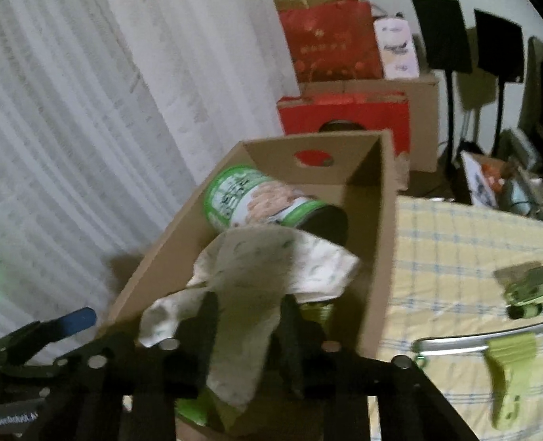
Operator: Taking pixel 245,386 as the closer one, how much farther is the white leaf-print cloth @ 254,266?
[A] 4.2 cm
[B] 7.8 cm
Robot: A
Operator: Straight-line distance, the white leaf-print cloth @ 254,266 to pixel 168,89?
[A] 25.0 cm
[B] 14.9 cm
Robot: A
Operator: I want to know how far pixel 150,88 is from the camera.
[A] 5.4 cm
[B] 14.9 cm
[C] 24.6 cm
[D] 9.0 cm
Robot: C
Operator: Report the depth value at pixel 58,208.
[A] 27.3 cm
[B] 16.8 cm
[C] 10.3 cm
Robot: A
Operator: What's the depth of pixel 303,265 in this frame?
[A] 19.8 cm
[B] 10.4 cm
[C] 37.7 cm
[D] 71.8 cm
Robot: A
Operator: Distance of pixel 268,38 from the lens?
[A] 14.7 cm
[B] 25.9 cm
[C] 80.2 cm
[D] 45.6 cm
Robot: D
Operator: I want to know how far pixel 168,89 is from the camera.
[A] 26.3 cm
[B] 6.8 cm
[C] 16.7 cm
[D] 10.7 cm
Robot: A
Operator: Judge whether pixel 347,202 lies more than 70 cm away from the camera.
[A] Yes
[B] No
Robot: B
